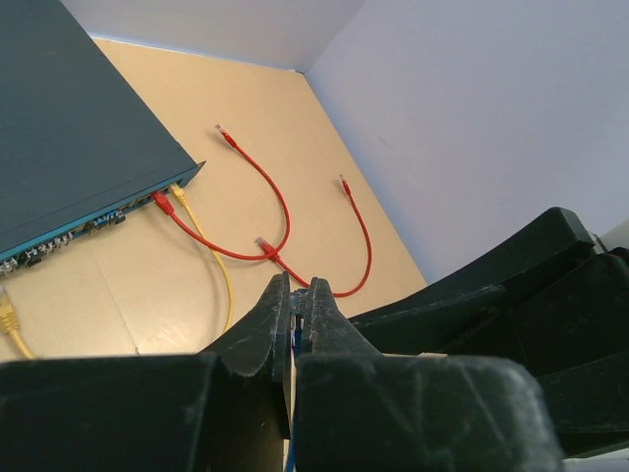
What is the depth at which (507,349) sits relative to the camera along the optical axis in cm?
17.4

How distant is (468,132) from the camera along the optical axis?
728 millimetres

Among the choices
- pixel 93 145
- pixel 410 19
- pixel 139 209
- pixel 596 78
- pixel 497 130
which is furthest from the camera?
pixel 410 19

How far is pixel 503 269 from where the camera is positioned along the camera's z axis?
0.16m

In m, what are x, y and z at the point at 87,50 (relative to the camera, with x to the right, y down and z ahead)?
(-0.282, -0.235, 0.468)

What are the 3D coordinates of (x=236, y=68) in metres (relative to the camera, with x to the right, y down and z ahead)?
(-0.156, -0.333, 0.737)

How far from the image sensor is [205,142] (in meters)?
0.59

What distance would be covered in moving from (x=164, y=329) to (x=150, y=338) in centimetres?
1.8

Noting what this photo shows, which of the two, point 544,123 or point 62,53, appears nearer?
point 62,53

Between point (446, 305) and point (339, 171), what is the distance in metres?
0.67

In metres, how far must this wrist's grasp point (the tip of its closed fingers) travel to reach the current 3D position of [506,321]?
0.10

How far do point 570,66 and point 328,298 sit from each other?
709 millimetres

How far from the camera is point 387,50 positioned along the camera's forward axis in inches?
30.95

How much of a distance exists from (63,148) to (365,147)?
2.001ft

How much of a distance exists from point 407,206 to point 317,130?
10.02 inches

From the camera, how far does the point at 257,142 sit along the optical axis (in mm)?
675

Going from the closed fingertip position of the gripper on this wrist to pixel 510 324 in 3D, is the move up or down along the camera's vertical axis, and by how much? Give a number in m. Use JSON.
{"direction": "down", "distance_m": 0.022}

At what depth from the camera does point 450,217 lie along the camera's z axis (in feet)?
2.57

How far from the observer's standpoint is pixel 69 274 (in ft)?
1.26

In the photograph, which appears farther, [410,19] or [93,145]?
[410,19]

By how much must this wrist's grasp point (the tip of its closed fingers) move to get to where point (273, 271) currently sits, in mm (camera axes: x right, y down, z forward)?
(-58, 28, 412)

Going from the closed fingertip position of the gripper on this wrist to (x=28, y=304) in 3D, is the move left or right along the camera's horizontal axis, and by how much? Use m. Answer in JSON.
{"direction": "left", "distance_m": 0.260}

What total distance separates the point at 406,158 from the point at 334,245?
0.27 meters

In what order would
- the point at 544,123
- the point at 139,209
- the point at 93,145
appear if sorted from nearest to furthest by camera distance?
the point at 93,145
the point at 139,209
the point at 544,123

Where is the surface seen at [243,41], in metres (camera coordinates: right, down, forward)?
(-0.139, -0.373, 0.713)

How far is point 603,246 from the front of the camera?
15.2 cm

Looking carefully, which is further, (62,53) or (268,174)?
(268,174)
